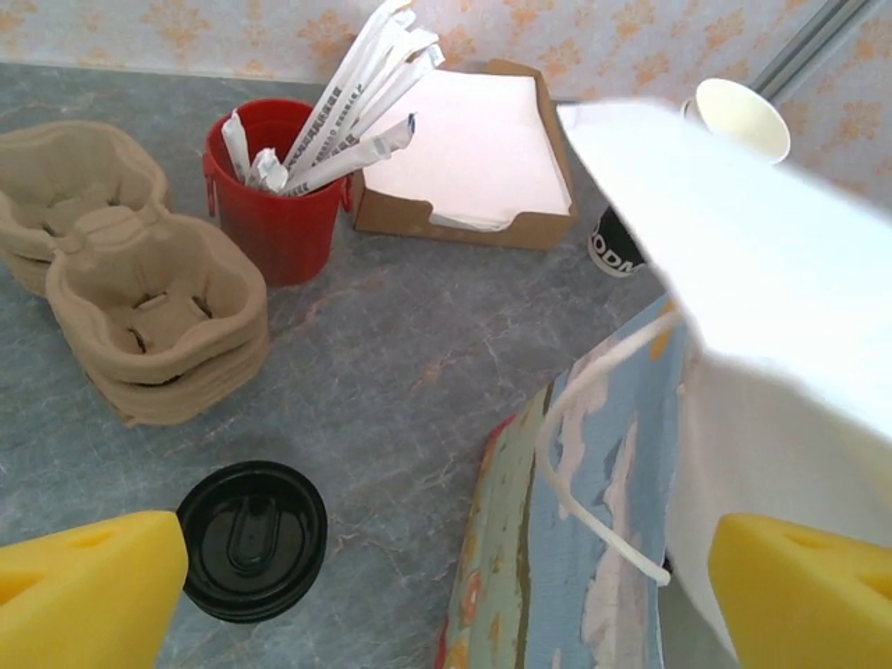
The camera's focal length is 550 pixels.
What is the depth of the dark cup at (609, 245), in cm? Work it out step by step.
True size ≈ 6.1 cm
Endpoints: (596, 225), (629, 274)
Apparent size = √((629 - 596)² + (274 - 225)²) = 59 px
Depth = focal length × true size / apparent size = 550 × 6.1 / 59 = 56.9 cm
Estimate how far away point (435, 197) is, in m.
0.50
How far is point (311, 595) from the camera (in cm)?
36.9
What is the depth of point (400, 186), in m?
0.49
